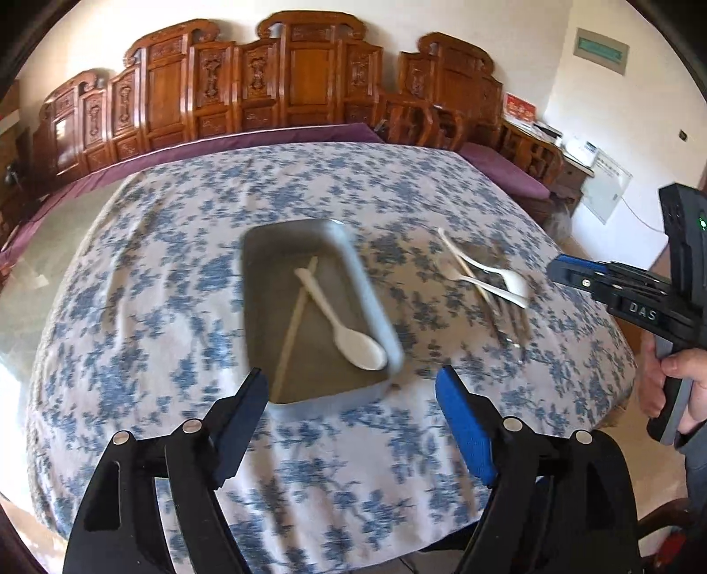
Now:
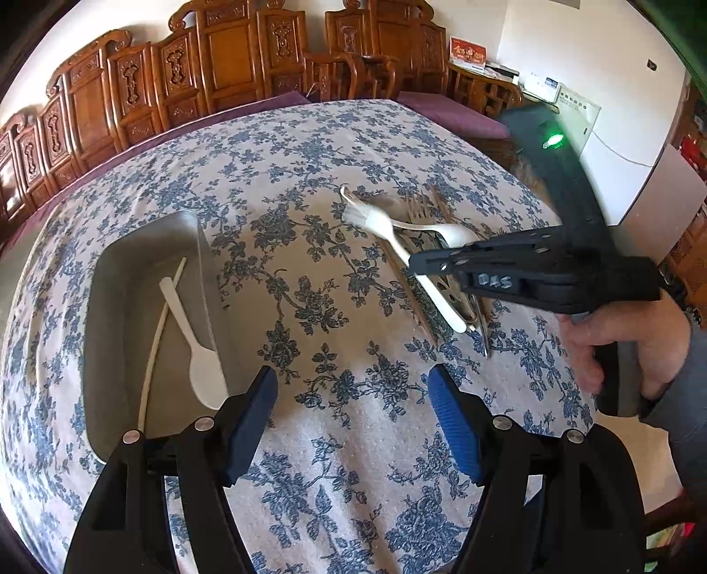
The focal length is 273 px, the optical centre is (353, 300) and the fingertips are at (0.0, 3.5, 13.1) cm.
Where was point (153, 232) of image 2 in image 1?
[297, 229]
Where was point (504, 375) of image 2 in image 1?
[538, 377]
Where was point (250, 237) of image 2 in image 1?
[370, 253]
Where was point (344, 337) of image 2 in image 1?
[446, 336]
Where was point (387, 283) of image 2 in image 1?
[469, 306]
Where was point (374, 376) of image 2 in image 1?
[464, 363]
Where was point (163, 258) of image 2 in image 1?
[295, 252]
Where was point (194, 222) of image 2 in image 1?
[339, 232]
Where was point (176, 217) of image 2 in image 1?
[320, 223]
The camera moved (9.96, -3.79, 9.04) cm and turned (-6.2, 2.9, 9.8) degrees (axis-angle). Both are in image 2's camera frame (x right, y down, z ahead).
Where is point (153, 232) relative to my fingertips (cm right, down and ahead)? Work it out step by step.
In image 1: (297, 229)
Lens distortion: too large to triangulate
Depth by eye ≈ 21.2 cm
Right of the camera ≈ -20.0 cm
Down from the camera ≈ -6.8 cm
Offset = (right, down, depth) − fingertips = (-20.0, -6.8, 21.2) − (0.0, 3.5, 13.1) = (-20.0, -10.3, 8.1) cm
Between the fingers? no
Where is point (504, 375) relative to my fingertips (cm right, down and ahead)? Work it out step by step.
In image 1: (538, 377)
Lens distortion: significant, but it mostly cancels in the depth
With the camera's turn undone = (538, 377) rotated by (6.2, -2.9, -9.8) degrees = (523, 315)
Parallax in y = 315 − 375 = -60 px
Pixels from centre = 315 − 300 = 15 px
Depth = (focal length × move down − pixels from centre × move ahead) / parallax = (273 × (-3.79) − 15 × 9.04) / (-60) = (-1034.67 − 135.6) / (-60) = -1170.27 / (-60) = 19.5 cm
Right of the camera ≈ 12.5 cm
Down from the camera ≈ 6.2 cm
Offset = (right, down, depth) − fingertips = (12.5, 6.2, 19.5) − (0.0, 3.5, 13.1) = (12.5, 2.7, 6.4) cm
Between the fingers? no
